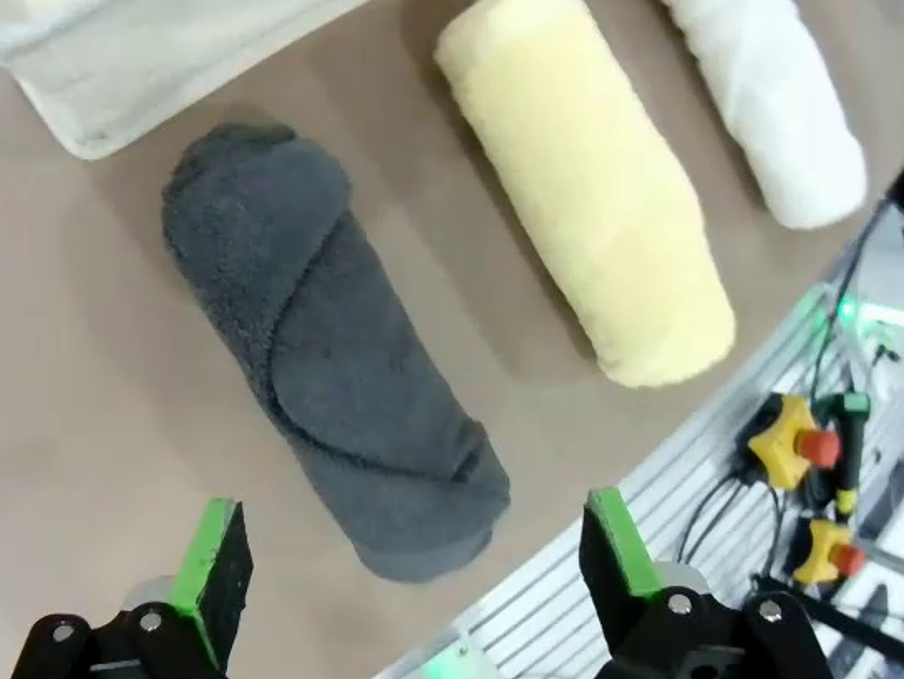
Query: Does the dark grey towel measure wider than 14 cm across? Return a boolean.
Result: false
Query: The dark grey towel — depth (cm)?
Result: 22.4 cm
